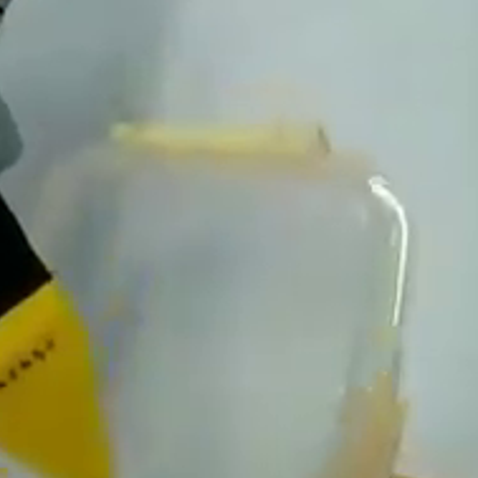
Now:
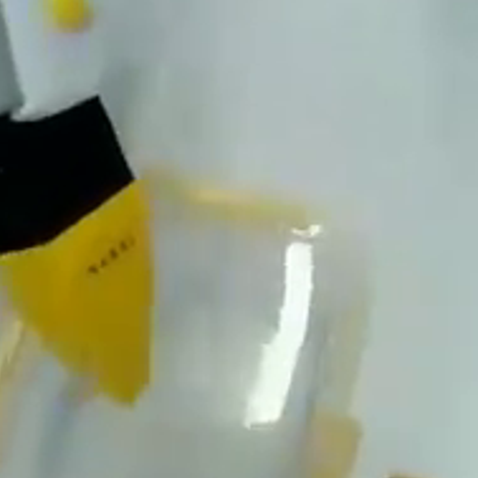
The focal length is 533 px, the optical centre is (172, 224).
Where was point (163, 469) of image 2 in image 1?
[181, 465]
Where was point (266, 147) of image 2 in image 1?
[281, 96]
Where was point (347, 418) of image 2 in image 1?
[391, 391]
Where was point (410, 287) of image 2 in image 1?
[460, 231]
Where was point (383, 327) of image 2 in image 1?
[430, 282]
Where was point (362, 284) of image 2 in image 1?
[402, 234]
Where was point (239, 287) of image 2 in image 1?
[259, 251]
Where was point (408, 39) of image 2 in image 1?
out of view
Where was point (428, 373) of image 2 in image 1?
out of view
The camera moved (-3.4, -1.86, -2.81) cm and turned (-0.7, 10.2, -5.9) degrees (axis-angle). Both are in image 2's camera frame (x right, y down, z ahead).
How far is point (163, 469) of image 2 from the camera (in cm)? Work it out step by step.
Match in image 1: (181, 465)
Lens distortion: too large to triangulate
Depth ≈ 20.9 cm
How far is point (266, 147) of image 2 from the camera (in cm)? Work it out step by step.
Match in image 1: (281, 96)
Lens distortion: too large to triangulate
Depth ≈ 26.3 cm
